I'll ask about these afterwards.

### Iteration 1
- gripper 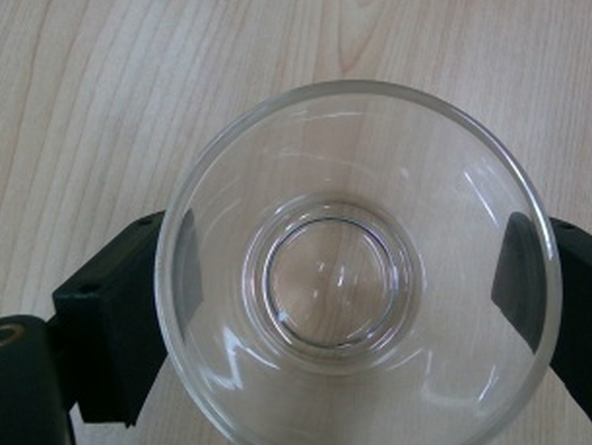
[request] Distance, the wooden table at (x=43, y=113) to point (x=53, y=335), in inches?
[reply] about 5.3 inches
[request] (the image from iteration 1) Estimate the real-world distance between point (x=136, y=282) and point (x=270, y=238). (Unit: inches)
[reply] about 3.1 inches
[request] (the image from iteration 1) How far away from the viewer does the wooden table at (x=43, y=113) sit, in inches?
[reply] about 6.7 inches

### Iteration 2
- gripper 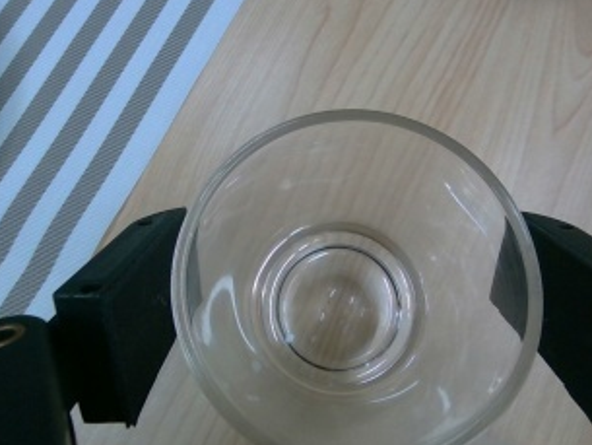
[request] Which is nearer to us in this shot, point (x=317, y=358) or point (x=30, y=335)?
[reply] point (x=30, y=335)
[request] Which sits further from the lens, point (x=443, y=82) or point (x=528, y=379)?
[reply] point (x=443, y=82)

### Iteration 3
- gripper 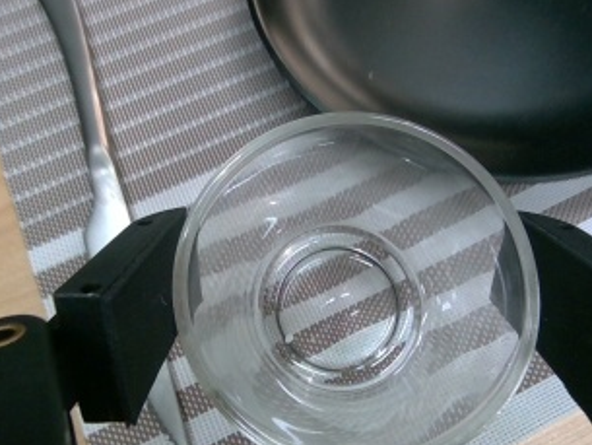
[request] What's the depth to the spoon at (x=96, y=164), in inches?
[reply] about 7.3 inches
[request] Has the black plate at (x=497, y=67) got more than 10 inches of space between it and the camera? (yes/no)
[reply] no
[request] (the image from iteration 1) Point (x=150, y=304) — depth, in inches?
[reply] about 3.2 inches
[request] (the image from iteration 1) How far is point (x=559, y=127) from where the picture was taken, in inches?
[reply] about 6.6 inches
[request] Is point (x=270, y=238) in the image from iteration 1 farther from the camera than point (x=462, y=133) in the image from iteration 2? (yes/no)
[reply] no
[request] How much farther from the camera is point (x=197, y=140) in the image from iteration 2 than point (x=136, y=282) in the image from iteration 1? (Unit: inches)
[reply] 5.0 inches
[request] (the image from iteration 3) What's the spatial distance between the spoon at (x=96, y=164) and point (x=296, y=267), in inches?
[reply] about 3.9 inches
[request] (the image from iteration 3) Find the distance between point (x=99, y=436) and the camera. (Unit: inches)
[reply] about 6.3 inches
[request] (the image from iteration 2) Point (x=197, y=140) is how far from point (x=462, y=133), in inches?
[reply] about 5.0 inches
